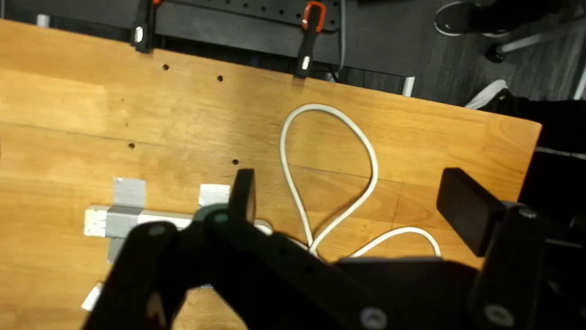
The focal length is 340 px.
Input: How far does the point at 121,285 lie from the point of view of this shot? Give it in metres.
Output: 0.083 metres
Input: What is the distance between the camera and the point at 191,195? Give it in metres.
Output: 0.554 metres
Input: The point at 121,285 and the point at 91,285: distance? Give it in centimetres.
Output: 59.7 centimetres
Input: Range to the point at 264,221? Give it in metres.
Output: 0.570 metres
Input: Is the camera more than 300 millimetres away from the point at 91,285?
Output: yep
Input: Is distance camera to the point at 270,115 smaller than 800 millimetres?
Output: yep
